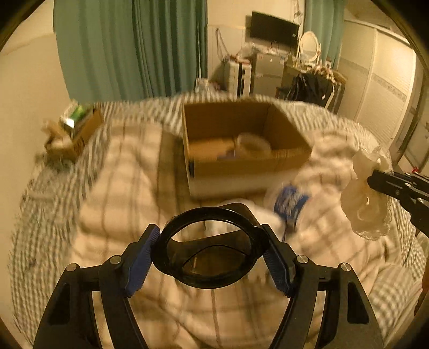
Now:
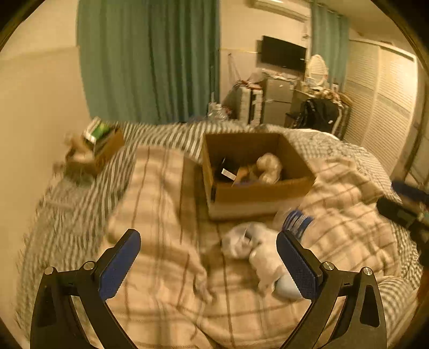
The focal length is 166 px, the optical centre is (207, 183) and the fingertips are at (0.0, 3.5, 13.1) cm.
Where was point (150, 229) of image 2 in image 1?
[123, 213]
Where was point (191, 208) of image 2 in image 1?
[170, 187]
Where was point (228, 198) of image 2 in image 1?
[210, 173]
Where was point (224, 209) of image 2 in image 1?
[207, 185]
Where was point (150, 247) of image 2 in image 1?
[123, 234]
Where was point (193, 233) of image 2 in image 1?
[173, 215]
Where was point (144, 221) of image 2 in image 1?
[116, 204]
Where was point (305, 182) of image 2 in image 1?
[299, 154]
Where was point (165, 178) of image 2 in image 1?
[141, 155]
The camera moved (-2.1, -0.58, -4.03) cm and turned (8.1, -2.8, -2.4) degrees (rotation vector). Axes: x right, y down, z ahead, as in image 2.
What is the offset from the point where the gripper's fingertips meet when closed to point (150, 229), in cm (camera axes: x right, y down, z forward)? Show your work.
In image 1: (123, 213)
Lens distortion: too large to triangulate
Depth by eye ≈ 24.8 cm
Right of the camera ≈ -9.2 cm
Down from the camera ≈ 7.3 cm
From the fingertips = (right, down, depth) - fingertips = (-9.2, 7.3, 24.8) - (0.0, 3.5, 13.1) = (-9.2, 3.8, 11.7) cm
Would the fingertips close on that exact spot? no
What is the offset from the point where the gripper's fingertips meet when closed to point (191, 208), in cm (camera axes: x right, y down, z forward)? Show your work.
In image 1: (170, 187)
Lens distortion: small
Without the rotation = (170, 187) rotated by (-8.1, 2.8, 2.4) degrees = (177, 209)
Parallax in x = 177 - 191 = -14 px
Pixels from centre = 177 - 207 = -30 px
Depth = (focal length * move right - pixels from centre * move ahead) / parallax = (166 * (-2.1) - (-30) * (-4.03)) / (-14) = (-348.6 - 120.9) / (-14) = -469.5 / (-14) = 33.5 cm
Right of the camera ≈ -3.4 cm
Down from the camera ≈ 5.1 cm
From the fingertips = (right, down, depth) - fingertips = (-3.4, 5.1, 33.5) - (0.0, 3.5, 13.1) = (-3.4, 1.6, 20.4) cm
Would the fingertips close on that exact spot? no
